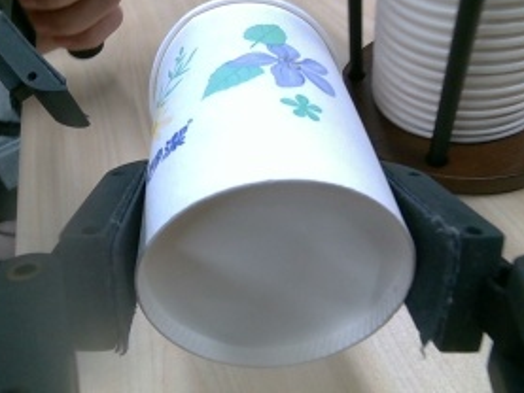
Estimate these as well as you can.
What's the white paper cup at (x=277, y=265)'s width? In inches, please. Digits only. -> 1.6
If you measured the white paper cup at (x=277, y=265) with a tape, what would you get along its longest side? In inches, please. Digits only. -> 3.4
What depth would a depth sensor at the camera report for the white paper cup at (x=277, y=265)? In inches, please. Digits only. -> 2.6
